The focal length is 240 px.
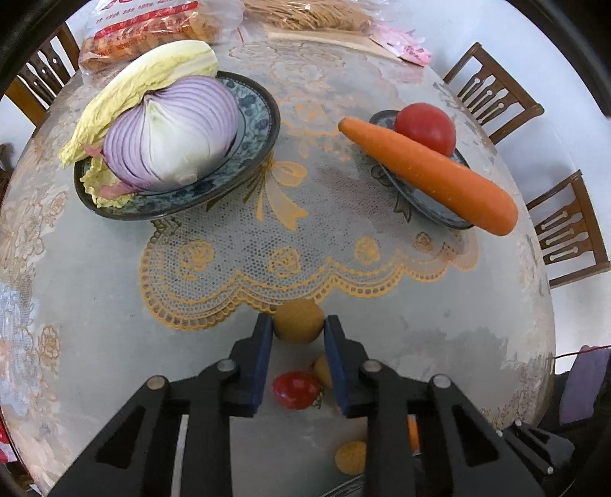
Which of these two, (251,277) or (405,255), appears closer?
(251,277)

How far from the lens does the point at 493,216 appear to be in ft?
0.463

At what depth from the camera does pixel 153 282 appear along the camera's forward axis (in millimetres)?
126

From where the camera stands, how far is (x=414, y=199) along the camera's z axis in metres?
0.172

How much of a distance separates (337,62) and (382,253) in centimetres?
30.4

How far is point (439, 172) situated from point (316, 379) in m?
0.161

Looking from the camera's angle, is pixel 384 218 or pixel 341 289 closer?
pixel 341 289

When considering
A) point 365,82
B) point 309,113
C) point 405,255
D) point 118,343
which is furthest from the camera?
point 365,82

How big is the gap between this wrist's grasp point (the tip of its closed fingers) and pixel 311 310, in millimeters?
21

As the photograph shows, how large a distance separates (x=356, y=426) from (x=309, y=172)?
0.187m

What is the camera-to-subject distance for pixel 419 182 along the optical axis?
0.150m

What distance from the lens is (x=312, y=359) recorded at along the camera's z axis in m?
0.132

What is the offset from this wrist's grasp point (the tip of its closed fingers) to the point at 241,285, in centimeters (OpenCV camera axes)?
(-3.2, -2.0, 0.7)

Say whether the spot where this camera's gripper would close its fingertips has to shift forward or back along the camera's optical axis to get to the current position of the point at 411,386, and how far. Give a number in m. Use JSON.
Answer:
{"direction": "back", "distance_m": 0.064}

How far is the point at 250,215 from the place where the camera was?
5.95 inches

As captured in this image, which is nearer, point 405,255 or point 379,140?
point 379,140

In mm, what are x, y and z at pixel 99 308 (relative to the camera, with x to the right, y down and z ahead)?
(-129, 31, 112)

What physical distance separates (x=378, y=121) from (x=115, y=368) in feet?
0.986

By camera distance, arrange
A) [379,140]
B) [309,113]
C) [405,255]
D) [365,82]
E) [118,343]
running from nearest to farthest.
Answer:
[118,343], [379,140], [405,255], [309,113], [365,82]

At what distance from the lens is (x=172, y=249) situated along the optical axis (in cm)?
13.4

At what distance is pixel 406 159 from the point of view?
0.142 meters

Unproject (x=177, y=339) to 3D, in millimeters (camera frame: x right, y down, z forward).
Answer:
(-69, 46, 120)

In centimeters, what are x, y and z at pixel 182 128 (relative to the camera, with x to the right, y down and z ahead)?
(-6.5, -7.6, 10.8)

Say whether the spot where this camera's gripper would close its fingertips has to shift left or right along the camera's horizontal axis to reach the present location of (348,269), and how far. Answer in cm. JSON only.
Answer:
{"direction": "right", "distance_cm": 3.5}

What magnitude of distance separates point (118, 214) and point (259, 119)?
0.129 metres

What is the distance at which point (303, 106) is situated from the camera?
197mm

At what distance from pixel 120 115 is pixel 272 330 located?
15.9 cm
